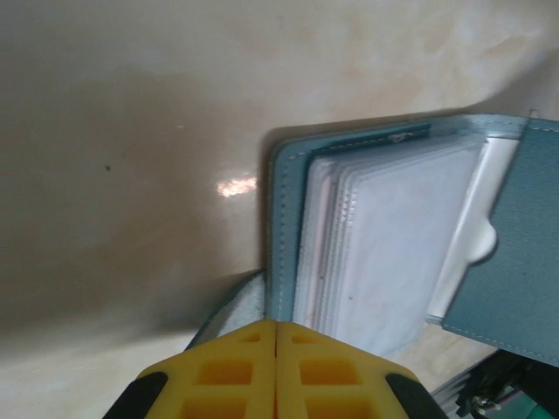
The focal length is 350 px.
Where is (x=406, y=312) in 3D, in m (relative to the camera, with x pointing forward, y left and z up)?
(0.141, -0.055, -0.041)

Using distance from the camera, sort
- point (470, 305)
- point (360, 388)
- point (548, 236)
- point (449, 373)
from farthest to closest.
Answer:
point (449, 373) > point (470, 305) > point (548, 236) > point (360, 388)

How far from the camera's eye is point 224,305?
0.340 ft

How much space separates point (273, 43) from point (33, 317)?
0.268 ft

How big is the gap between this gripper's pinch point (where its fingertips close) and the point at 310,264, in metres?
0.02

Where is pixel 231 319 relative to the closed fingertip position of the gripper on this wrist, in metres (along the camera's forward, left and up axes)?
(0.010, 0.014, 0.002)

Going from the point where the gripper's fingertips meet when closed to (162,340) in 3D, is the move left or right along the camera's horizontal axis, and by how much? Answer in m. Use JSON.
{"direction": "left", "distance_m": 0.033}

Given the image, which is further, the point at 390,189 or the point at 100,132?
the point at 390,189

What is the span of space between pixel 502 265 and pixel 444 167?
6.8 centimetres

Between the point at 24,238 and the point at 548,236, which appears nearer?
the point at 24,238

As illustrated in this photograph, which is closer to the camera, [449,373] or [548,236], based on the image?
[548,236]

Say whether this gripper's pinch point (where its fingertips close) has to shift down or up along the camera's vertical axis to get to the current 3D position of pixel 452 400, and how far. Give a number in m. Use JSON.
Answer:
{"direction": "down", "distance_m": 0.141}

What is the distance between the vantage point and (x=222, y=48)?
0.07 metres

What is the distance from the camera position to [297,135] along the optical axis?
89 millimetres

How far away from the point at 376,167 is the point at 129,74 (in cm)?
6.3

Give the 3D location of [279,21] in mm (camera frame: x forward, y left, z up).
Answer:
(73, -1, 41)

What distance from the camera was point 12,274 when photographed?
0.07m

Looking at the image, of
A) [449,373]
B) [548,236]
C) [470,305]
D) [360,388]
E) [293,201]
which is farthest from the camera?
[449,373]

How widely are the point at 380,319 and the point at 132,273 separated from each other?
93mm

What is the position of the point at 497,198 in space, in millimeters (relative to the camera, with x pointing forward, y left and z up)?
(132, -87, 5)

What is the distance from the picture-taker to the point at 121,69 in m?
0.06

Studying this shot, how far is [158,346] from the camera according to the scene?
0.10 m

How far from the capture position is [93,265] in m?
0.08

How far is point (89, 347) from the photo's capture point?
88 mm

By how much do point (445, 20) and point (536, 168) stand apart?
2.61 inches

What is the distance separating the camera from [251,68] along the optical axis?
75 mm
